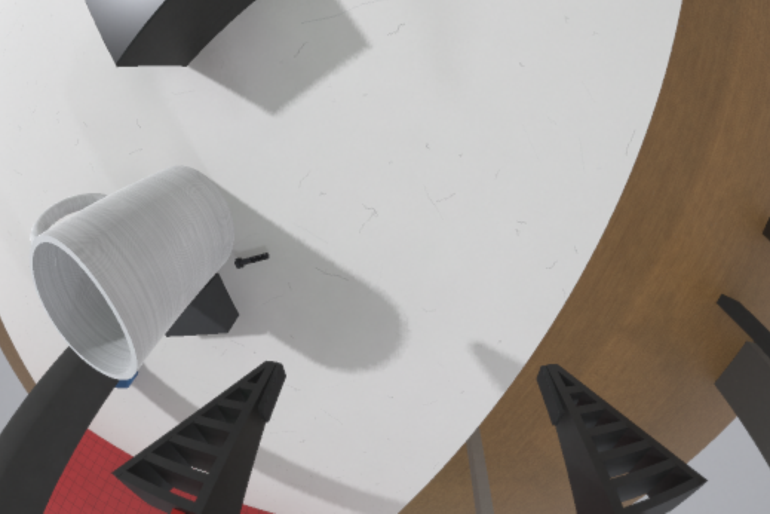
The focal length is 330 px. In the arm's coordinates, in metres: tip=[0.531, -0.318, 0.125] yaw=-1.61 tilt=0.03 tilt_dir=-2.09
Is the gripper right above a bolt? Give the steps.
Bolt: at (249, 260)
Going straight down, the gripper lands at: (408, 254)
Gap right in the picture ~ -0.095 m
Gap up in the picture ~ -0.002 m
Picture right, in the arm's axes = (cos(yaw), sin(yaw)) = (cos(-1.61), sin(-1.61)) = (-0.039, -0.999)
Picture up, in the arm's axes = (-sin(yaw), cos(yaw)) = (0.999, -0.039)
Move = gap right * picture right + gap up * picture up = -0.095 * (-0.039, -0.999) + (-0.002) * (0.999, -0.039) = (0.002, 0.095) m
Goal = tip + move = (0.531, -0.318) + (0.002, 0.095) = (0.533, -0.223) m
Length of the move = sqrt(0.002**2 + 0.095**2) = 0.095 m
Lined up (within 0.02 m)? 0.095 >= 0.02, so no
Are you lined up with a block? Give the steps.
Block: at (206, 312)
Going straight down, the gripper lands at: (408, 254)
Gap right in the picture ~ -0.129 m
Gap up in the picture ~ -0.032 m
Picture right, in the arm's axes = (cos(yaw), sin(yaw)) = (cos(-1.61), sin(-1.61)) = (-0.039, -0.999)
Picture up, in the arm's axes = (-sin(yaw), cos(yaw)) = (0.999, -0.039)
Move = gap right * picture right + gap up * picture up = -0.129 * (-0.039, -0.999) + (-0.032) * (0.999, -0.039) = (-0.027, 0.130) m
Goal = tip + move = (0.531, -0.318) + (-0.027, 0.130) = (0.504, -0.188) m
Length of the move = sqrt((-0.027)**2 + 0.130**2) = 0.133 m
Lined up (within 0.02 m)? 0.133 >= 0.02, so no
